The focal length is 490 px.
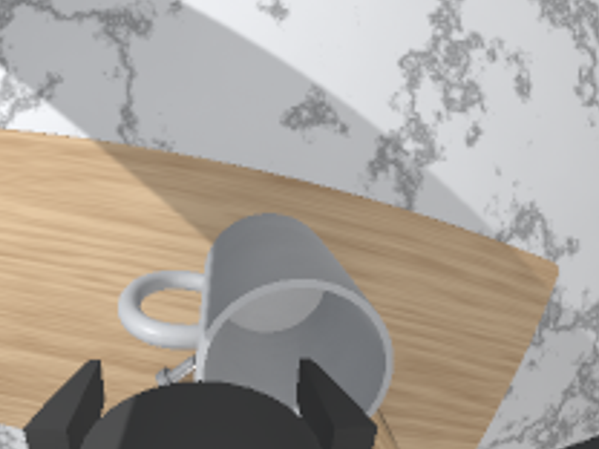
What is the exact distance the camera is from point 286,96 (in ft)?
0.849

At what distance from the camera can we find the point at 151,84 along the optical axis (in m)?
0.246

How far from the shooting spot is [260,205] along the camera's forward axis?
0.877 ft

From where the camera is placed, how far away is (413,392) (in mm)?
310

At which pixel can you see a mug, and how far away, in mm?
(272, 318), 278 mm

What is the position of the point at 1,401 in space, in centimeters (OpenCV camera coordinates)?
(-19.9, 11.2, 26.5)

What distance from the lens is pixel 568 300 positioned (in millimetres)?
316

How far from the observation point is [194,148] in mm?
257

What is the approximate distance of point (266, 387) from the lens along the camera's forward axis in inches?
8.58

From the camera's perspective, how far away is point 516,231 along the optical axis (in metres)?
0.297
